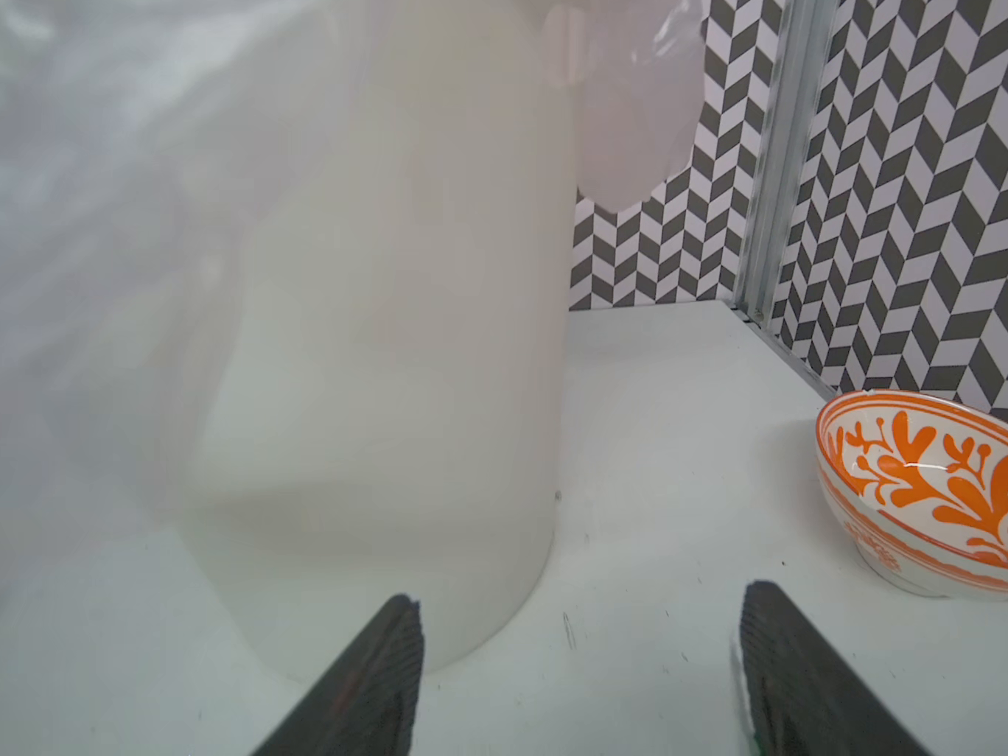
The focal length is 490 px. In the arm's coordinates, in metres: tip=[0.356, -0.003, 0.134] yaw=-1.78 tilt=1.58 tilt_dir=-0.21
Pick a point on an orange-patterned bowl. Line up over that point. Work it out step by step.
Orange-patterned bowl: pixel (973, 518)
Spot straight below the gripper: below the picture
Error right in the picture ≈ 0.235 m
Error up in the picture ≈ 0.140 m
Picture right, in the arm's axes = (cos(yaw), sin(yaw)) = (cos(-1.78), sin(-1.78)) = (-0.208, -0.978)
Picture up, in the arm's axes = (-sin(yaw), cos(yaw)) = (0.978, -0.208)
Move = error right × picture right + error up × picture up = 0.235 × (-0.208, -0.978) + 0.140 × (0.978, -0.208) = (0.088, -0.259) m
Target = tip + move = (0.356, -0.003) + (0.088, -0.259) = (0.444, -0.262) m
Distance to move = √(0.088² + (-0.259)²) = 0.274 m
Lined up before moving (within 0.02 m)? 0.274 ≥ 0.02, so no
